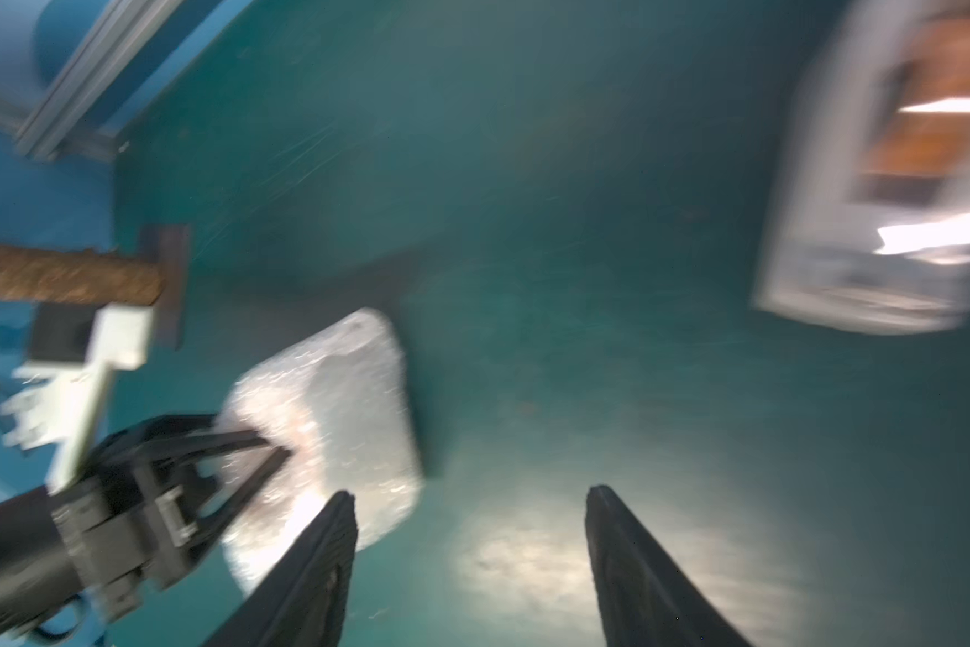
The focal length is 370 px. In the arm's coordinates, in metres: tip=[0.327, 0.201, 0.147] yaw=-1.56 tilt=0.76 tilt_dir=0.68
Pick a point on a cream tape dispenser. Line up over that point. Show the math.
Cream tape dispenser: pixel (861, 223)
Where the gripper would land: (584, 437)
Error right in the image ~ 0.109 m
Error up in the image ~ 0.087 m
Image right, in the arm's axes = (cos(yaw), sin(yaw)) = (cos(-1.56), sin(-1.56)) = (0.011, -1.000)
Image up, in the arm's axes = (-sin(yaw), cos(yaw)) = (1.000, 0.011)
Move = error right * image right + error up * image up = 0.109 * (0.011, -1.000) + 0.087 * (1.000, 0.011) = (0.088, -0.108) m
Target = tip + move = (0.327, 0.201) + (0.088, -0.108) = (0.415, 0.093) m
Length of the move = sqrt(0.088**2 + (-0.108)**2) = 0.139 m
Lined up already (within 0.02 m)? 0.139 >= 0.02, so no
